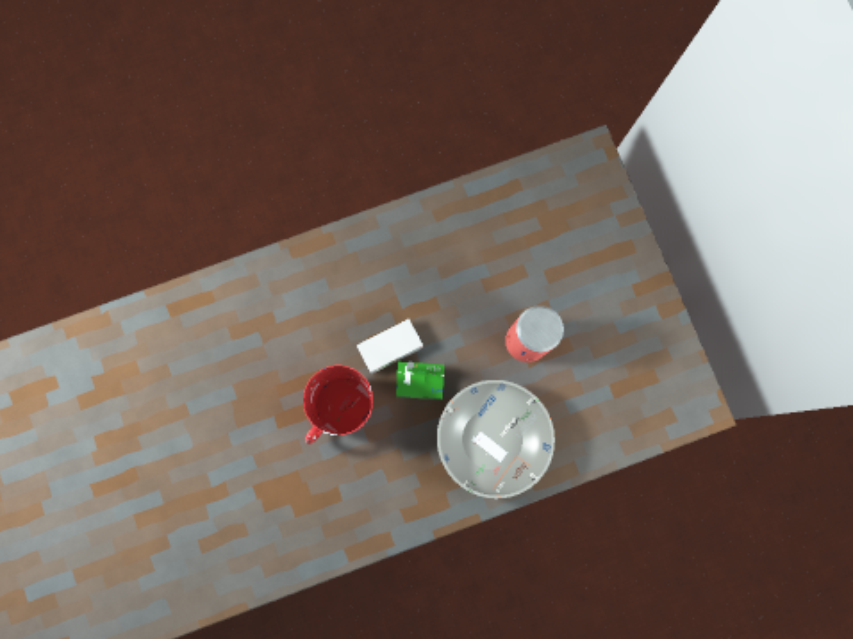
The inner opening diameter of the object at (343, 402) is 9.6 cm.
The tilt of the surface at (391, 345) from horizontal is 0°.
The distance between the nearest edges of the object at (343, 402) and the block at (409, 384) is 3.7 cm.
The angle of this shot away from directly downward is 10°.
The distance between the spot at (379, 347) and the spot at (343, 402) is 10.2 cm.
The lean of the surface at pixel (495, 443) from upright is 90°.
